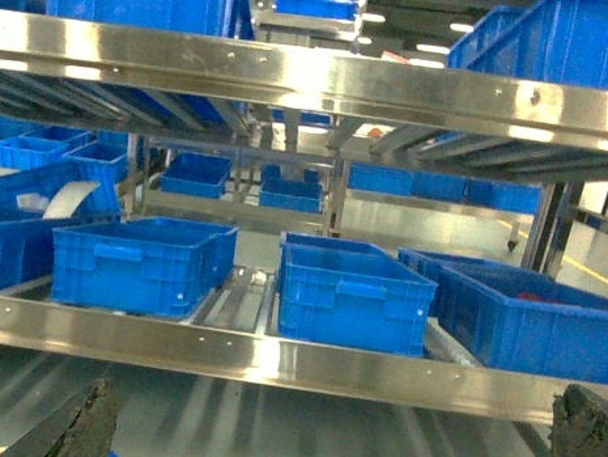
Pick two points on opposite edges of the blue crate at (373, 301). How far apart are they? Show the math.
Actual size ≈ 29.3 cm
Endpoints: (282, 288), (427, 310)
Apparent size = √((427 - 282)² + (310 - 288)²) = 147 px
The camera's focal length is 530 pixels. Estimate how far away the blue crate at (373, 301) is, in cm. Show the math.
Distance = focal length × actual size / apparent size = 530 × 29.3 / 147 = 105.6 cm
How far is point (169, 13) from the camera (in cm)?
100.1
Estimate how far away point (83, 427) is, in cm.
8.7
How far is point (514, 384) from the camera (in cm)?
100.4
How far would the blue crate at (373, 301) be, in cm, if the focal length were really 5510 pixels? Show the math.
Distance = focal length × actual size / apparent size = 5510 × 29.3 / 147 = 1098.3 cm
